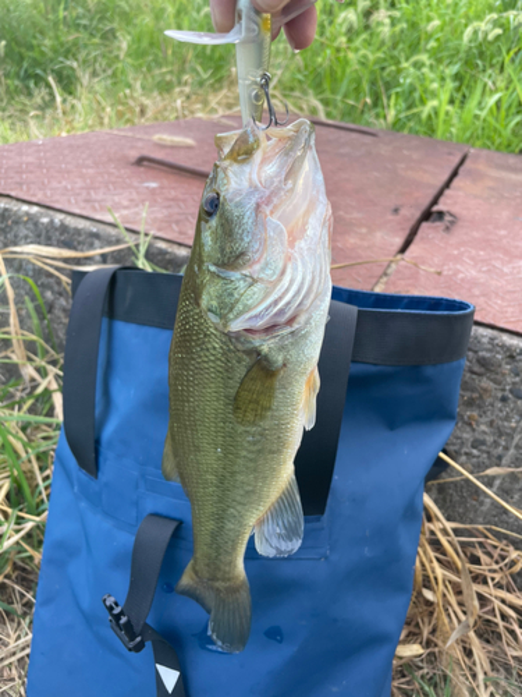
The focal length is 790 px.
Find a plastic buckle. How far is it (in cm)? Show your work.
Position in the image: (123, 625)
Edges: (103, 595), (138, 653)
Apparent size = √((138 - 103)² + (653 - 595)²) = 68 px
Physical size ≈ 5.1 cm
Depth = focal length × physical size / apparent size = 790 × 5.1 / 68 = 59.2 cm
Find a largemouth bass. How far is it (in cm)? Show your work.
Position in the image: (247, 363)
Edges: (222, 647), (276, 128)
Apparent size = √((276 - 222)² + (647 - 128)²) = 522 px
Physical size ≈ 34.8 cm
Depth = focal length × physical size / apparent size = 790 × 34.8 / 522 = 52.7 cm
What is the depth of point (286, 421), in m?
0.526
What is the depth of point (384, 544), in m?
0.632
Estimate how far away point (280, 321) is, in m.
0.518
